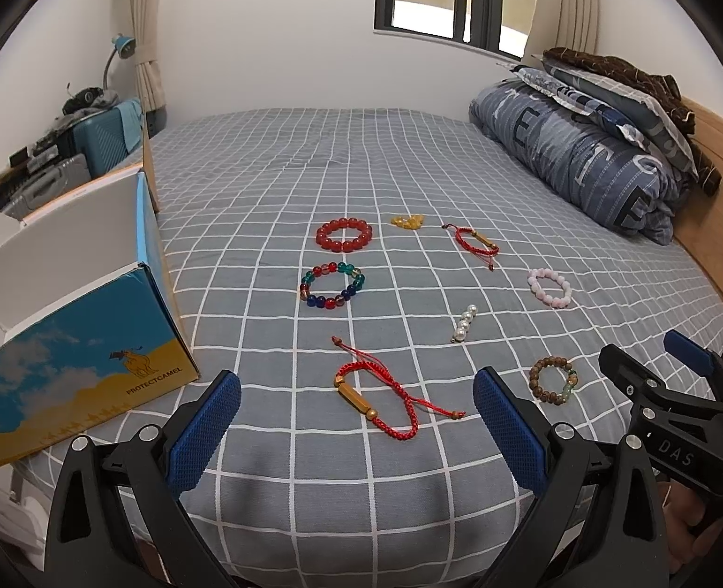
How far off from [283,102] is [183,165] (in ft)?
1.94

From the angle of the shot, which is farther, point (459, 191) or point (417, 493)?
point (459, 191)

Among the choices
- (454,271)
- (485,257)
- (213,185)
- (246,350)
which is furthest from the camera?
(213,185)

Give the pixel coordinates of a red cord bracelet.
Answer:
(375,401)

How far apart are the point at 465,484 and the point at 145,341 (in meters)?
0.23

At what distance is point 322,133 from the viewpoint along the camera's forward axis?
0.86 meters

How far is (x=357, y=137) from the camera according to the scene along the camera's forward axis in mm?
840

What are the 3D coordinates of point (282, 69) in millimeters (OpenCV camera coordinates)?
(-322, -926, 892)

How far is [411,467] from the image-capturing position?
159 millimetres

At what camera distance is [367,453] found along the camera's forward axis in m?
0.17

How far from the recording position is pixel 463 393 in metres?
0.21

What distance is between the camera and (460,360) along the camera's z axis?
0.23 meters

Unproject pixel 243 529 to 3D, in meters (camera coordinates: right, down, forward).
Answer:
(-0.070, 0.142, 0.119)

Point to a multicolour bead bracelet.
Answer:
(331, 285)

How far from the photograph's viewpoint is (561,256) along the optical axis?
0.38 metres

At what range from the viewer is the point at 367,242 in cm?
36.2

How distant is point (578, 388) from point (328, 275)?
0.28 metres

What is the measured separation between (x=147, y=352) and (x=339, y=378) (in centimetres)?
14.1

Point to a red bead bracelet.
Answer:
[344, 233]

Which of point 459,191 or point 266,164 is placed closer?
point 459,191
